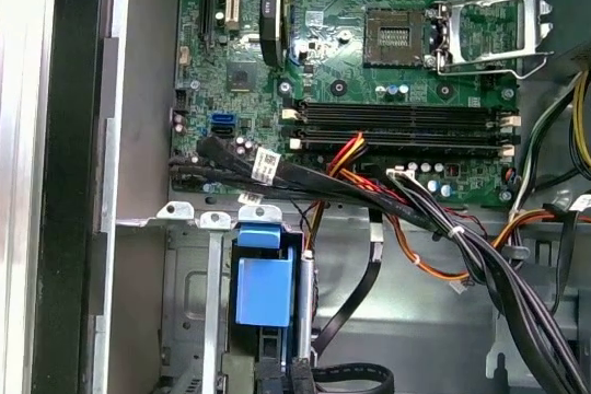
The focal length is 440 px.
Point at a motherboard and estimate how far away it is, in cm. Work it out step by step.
Pixel: (310, 34)
Edge pixels: (176, 66), (503, 71)
Size in pixels = √((503 − 176)² + (71 − 66)²) = 327 px
True size ≈ 22.7 cm
Distance from the camera = focal length × true size / size in pixels = 440 × 22.7 / 327 = 30.5 cm
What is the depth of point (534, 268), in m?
0.26
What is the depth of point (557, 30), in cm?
27.0
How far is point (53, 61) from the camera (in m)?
0.16
